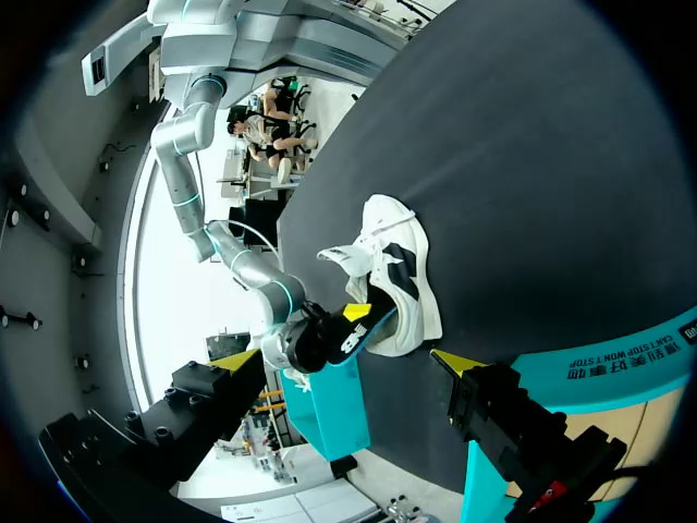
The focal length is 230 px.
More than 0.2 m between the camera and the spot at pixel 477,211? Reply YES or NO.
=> YES.
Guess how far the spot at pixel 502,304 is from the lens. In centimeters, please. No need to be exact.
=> About 25 cm.
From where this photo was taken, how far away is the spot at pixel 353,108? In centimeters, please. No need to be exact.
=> About 54 cm.
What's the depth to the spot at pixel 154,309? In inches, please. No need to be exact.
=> About 92 in.
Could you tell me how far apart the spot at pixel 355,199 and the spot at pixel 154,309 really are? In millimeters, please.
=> About 3323 mm.
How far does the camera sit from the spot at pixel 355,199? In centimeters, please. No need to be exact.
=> About 55 cm.
